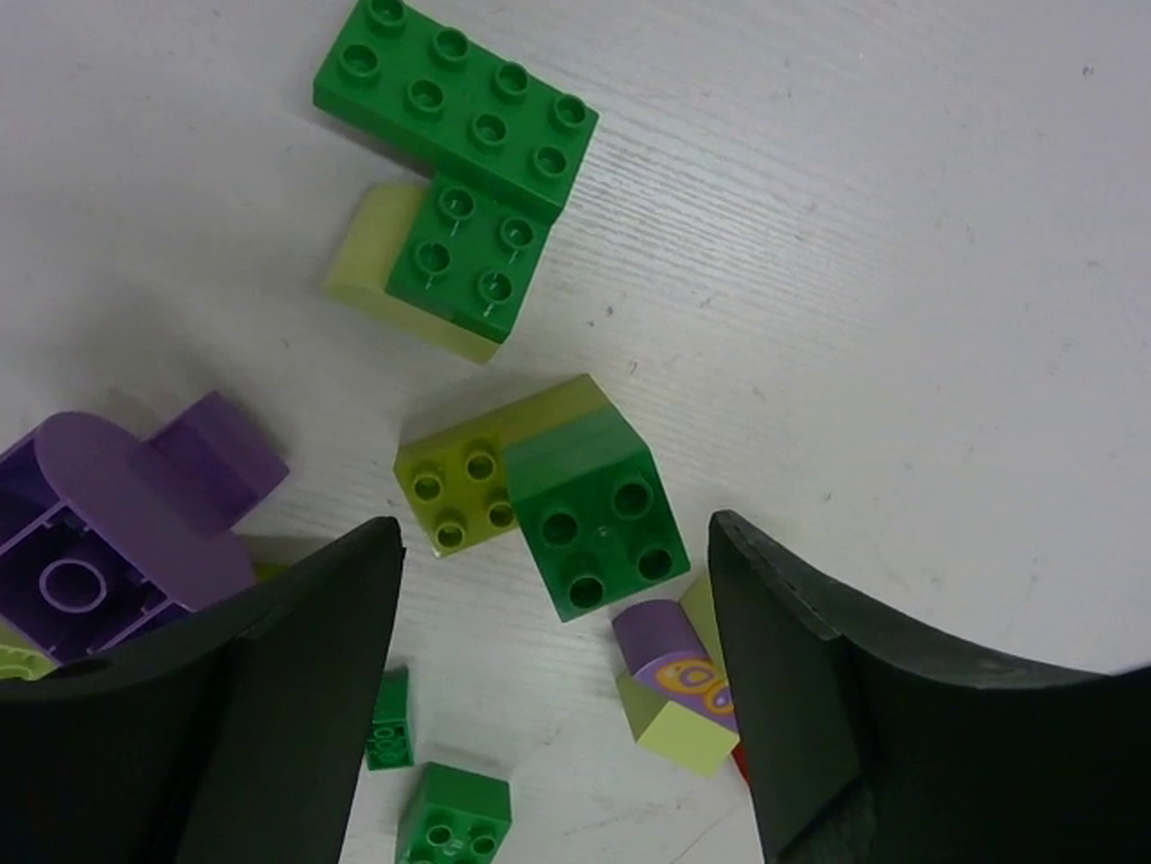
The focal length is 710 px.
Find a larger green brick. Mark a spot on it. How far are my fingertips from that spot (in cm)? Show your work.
Where the fingertips would meet: at (554, 529), depth ≈ 14.9 cm
Larger green brick: at (401, 76), depth ≈ 16.6 cm
Forward = object depth - fingertip depth = 16.6 - 14.9 = 1.7 cm
Right of the fingertips ≈ -3.6 cm
Down from the fingertips ≈ -10.4 cm
Distance = √(forward² + right² + down²) = √(1.7² + (-3.6)² + (-10.4)²) = 11.1 cm
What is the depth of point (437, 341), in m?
0.189
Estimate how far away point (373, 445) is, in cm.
21.7
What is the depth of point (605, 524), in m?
0.152
